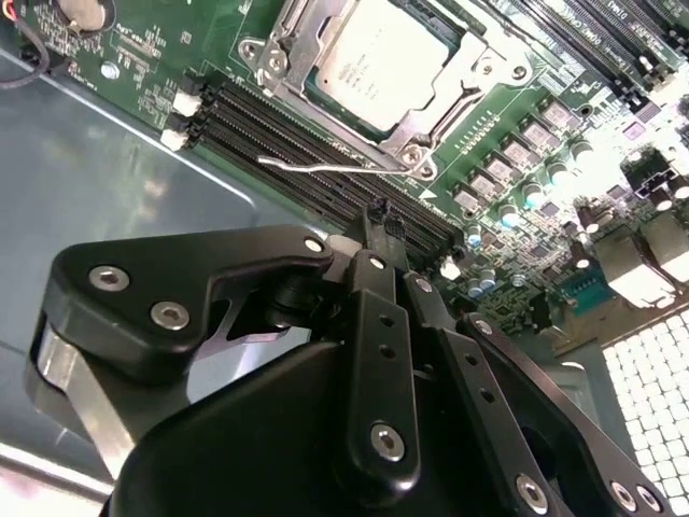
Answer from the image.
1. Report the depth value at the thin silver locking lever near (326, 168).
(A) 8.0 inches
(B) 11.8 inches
(A)
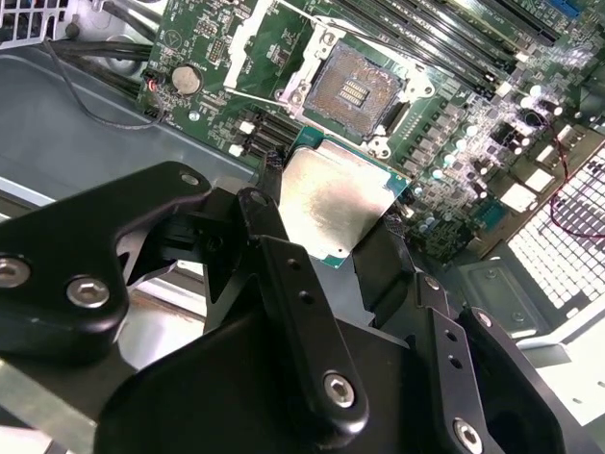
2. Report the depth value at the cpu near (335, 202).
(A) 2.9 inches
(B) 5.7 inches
(B)
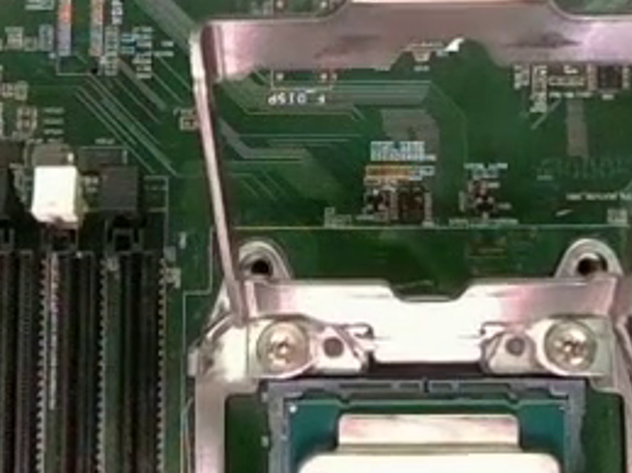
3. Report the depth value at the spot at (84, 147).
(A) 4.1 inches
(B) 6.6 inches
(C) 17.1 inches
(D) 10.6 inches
(B)
